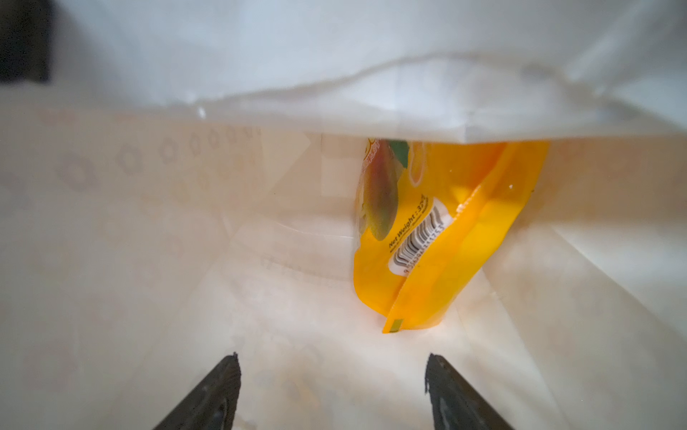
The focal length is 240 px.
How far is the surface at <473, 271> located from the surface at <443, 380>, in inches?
3.1
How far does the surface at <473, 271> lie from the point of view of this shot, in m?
0.137
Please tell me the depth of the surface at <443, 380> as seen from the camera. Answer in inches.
3.0
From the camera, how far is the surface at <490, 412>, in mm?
62
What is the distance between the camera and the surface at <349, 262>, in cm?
23.7
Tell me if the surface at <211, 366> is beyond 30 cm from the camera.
nope
